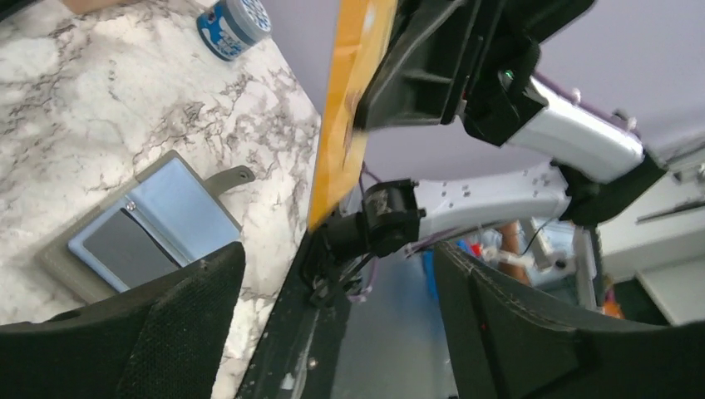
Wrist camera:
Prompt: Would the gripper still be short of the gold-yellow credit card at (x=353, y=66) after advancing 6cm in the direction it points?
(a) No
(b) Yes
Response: (a)

